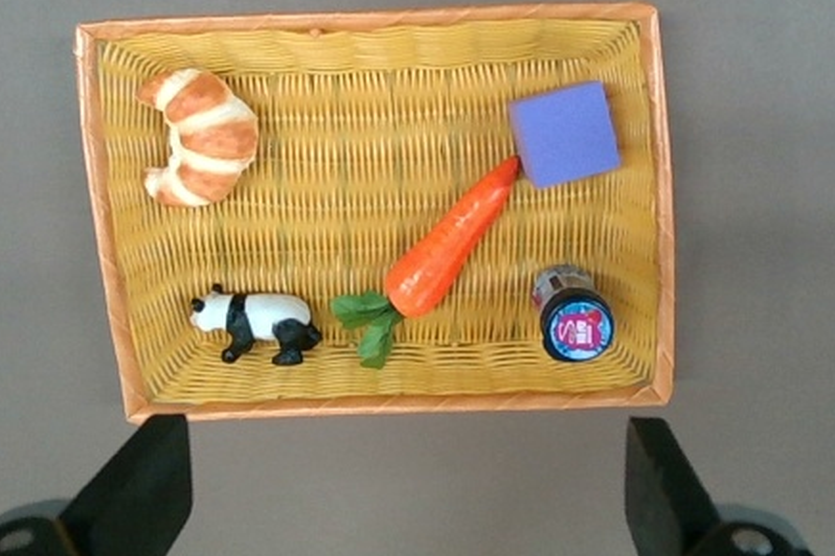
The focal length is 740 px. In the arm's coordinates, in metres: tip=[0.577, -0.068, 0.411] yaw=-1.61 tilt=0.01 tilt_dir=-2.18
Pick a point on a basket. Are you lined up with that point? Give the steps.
Basket: at (382, 106)
Spot straight below the gripper: (437, 212)
Gap right in the image ≈ -0.040 m
Gap up in the image ≈ 0.081 m
Image right, in the arm's axes = (cos(yaw), sin(yaw)) = (cos(-1.61), sin(-1.61)) = (-0.039, -0.999)
Image up, in the arm's axes = (-sin(yaw), cos(yaw)) = (0.999, -0.039)
Move = gap right × image right + gap up × image up = -0.040 × (-0.039, -0.999) + 0.081 × (0.999, -0.039) = (0.082, 0.037) m
Goal = tip + move = (0.577, -0.068) + (0.082, 0.037) = (0.659, -0.031) m
Length of the move = √(0.082² + 0.037²) = 0.090 m
Lined up (within 0.02 m)? 0.090 ≥ 0.02, so no
